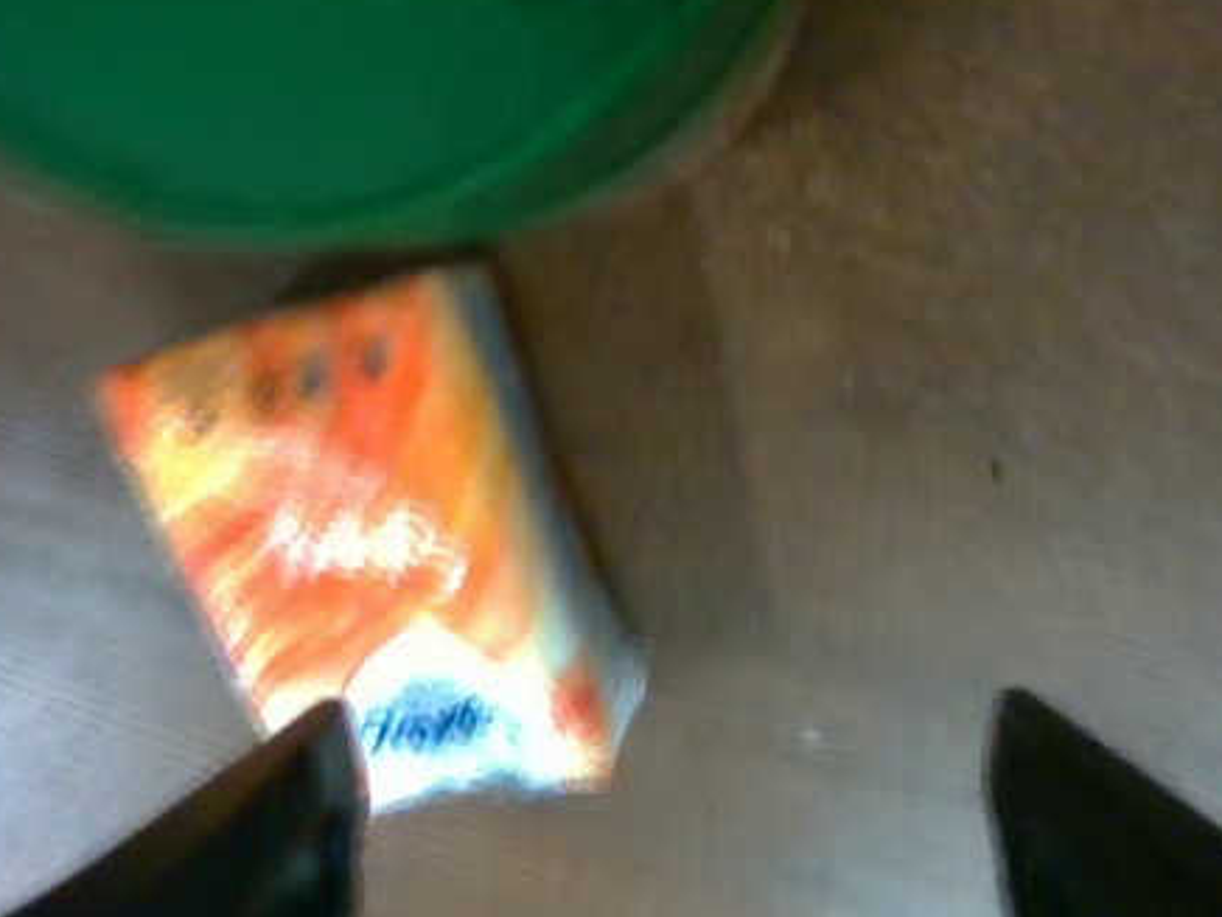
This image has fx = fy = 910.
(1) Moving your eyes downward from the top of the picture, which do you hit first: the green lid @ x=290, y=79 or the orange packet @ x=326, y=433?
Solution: the green lid
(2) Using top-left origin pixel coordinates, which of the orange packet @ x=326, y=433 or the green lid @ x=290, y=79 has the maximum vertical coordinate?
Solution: the orange packet
